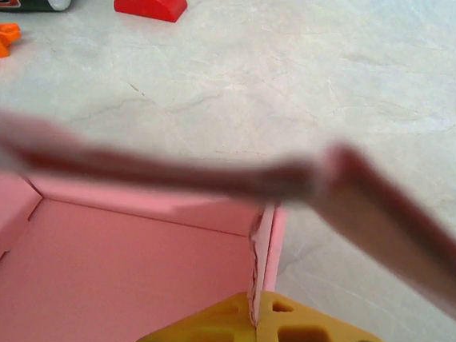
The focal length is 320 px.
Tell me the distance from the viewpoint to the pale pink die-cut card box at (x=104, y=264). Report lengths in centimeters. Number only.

17.4

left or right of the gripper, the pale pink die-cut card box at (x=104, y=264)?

left

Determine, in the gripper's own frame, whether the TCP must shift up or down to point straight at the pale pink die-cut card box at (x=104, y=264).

down

